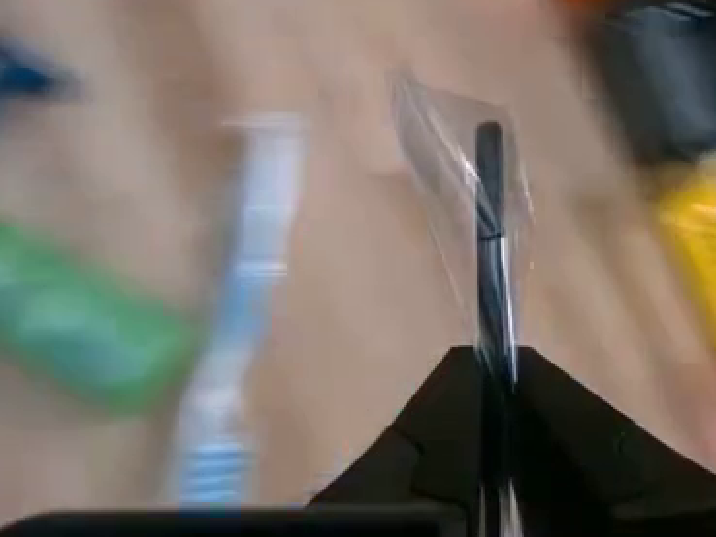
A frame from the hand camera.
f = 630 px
The thin black comb near 488,221 is at a depth of 0.109m.
Depth comparison of the spot at pixel 604,243 and the spot at pixel 189,311: the farther is the spot at pixel 604,243.
Straight-line distance, the spot at pixel 37,10 to the thin black comb near 488,221: 0.237m.
